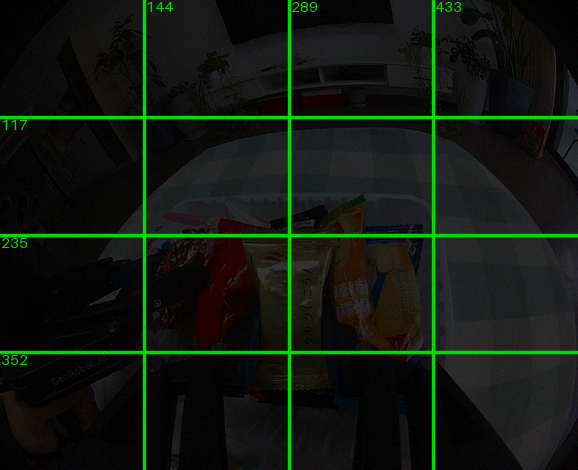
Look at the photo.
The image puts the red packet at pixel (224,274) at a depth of 4.9 inches.
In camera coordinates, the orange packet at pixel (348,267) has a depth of 4.7 inches.
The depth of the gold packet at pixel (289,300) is 4.0 inches.
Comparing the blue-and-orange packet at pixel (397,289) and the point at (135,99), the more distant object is the point at (135,99).
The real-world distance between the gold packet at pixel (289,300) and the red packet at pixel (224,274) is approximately 1.8 inches.
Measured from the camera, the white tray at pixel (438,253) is 5.0 inches away.
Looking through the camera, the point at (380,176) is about 8.9 inches away.
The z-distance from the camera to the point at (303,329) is 3.9 inches.
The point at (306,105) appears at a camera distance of 62.7 inches.
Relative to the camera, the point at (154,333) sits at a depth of 5.3 inches.
